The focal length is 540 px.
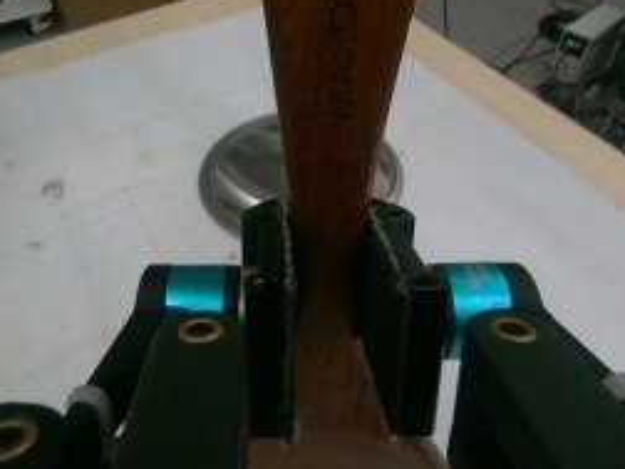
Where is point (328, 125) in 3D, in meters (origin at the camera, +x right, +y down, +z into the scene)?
(0.002, -0.016, 0.079)

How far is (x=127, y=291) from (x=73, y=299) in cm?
3.4

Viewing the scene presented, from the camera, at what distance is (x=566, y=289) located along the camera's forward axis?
32.8cm

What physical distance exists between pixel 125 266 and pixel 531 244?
25.9 cm

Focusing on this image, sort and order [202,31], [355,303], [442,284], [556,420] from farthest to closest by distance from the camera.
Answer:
[202,31] → [355,303] → [442,284] → [556,420]

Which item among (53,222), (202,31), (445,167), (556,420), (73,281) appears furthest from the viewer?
(202,31)

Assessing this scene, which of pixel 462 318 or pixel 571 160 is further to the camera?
pixel 571 160

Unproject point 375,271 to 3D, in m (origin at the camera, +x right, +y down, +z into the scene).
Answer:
(0.010, 0.006, 0.089)

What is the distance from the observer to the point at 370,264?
9.2cm

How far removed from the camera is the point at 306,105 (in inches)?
3.02

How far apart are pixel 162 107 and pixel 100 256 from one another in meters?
0.166

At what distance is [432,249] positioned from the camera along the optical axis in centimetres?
34.9

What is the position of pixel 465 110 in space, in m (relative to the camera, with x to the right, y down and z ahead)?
(0.123, -0.101, 0.448)

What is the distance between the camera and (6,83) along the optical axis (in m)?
0.485

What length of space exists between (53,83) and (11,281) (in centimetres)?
23.7

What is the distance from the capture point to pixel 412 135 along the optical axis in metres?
0.428

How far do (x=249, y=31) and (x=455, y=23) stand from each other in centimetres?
151.2

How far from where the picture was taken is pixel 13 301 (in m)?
0.320

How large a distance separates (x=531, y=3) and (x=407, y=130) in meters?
1.819

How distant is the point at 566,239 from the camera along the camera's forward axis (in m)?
0.356

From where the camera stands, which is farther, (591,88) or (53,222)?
(591,88)

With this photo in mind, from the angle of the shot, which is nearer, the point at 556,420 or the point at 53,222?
the point at 556,420

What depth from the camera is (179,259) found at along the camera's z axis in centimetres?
34.3
